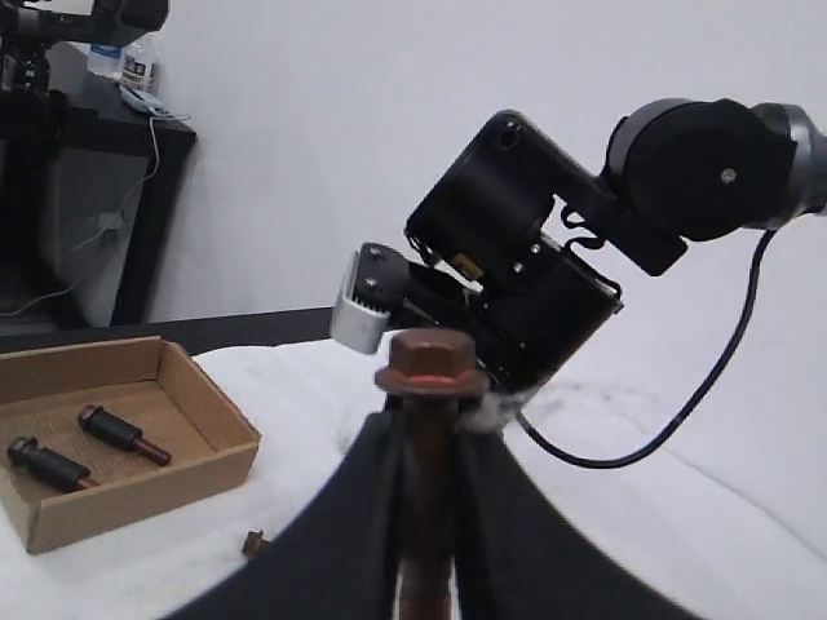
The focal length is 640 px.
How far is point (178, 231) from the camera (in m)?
1.476
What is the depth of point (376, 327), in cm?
30.1
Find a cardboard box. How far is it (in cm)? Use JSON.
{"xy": [145, 380], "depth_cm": 56.1}
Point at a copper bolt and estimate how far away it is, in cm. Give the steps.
Position in the image: (432, 371)
Endpoints: (426, 328), (450, 565)
Size in pixels = √((450 − 426)² + (565 − 328)²) = 238 px
Actual size ≈ 4.1 cm
Distance from the camera = focal length × actual size / size in pixels = 640 × 4.1 / 238 = 11.0 cm
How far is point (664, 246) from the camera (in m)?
0.295
